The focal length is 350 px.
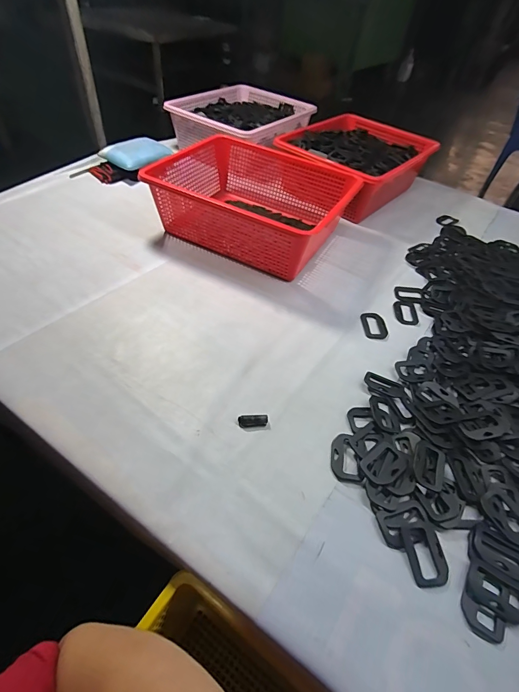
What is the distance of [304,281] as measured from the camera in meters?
0.71

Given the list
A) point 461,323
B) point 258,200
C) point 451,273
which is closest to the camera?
point 461,323

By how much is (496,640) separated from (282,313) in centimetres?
49.2

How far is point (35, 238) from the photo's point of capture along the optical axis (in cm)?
70.2

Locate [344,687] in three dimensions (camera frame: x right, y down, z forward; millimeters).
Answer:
(75, 300, 310)

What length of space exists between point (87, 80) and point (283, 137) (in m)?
0.49

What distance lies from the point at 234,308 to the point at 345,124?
817 millimetres

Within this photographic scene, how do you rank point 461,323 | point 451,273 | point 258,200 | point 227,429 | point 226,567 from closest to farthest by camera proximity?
1. point 226,567
2. point 227,429
3. point 461,323
4. point 451,273
5. point 258,200

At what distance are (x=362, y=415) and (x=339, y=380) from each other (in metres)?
0.07

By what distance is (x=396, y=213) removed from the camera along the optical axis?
3.098 feet

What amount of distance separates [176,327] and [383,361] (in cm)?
34.7

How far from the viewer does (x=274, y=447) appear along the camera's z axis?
0.46 m

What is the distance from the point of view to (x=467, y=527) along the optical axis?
411mm

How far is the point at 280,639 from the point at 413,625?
0.13 m

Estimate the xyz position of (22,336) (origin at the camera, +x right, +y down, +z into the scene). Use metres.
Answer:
(-0.370, -0.015, 0.551)

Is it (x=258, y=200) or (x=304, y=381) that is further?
(x=258, y=200)

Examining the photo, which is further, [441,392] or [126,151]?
[126,151]

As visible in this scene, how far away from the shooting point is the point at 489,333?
0.62m

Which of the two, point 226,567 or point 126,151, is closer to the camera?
point 226,567

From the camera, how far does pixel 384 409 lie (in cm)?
51.8

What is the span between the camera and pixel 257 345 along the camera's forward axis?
58.0 cm

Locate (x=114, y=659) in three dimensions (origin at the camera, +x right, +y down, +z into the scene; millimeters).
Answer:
(-80, 174, 196)

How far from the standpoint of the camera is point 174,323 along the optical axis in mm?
593
